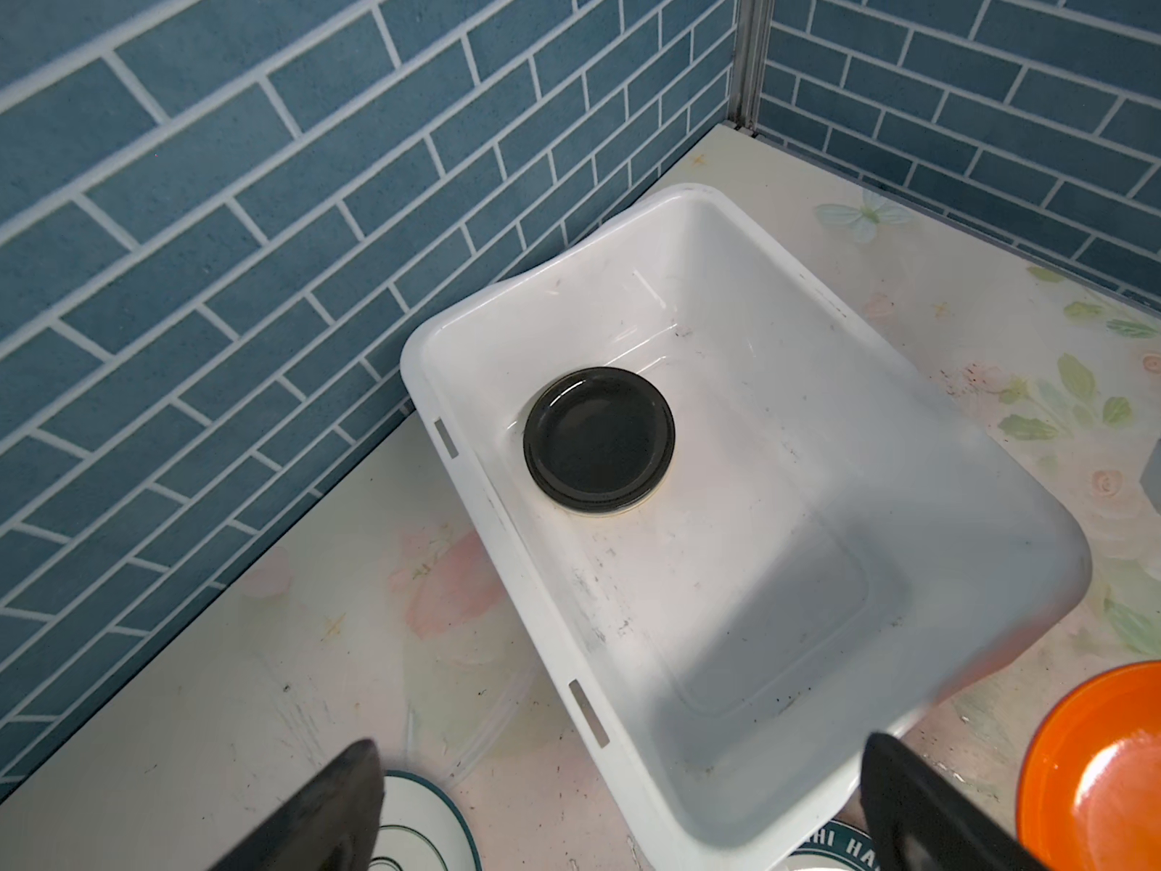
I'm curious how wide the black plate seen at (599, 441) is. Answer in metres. about 0.151 metres
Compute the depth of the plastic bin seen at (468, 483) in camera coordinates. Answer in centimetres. about 35.0 centimetres
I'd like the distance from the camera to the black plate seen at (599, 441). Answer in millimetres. about 492 millimetres
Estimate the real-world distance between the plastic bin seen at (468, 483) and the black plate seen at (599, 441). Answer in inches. about 6.8 inches
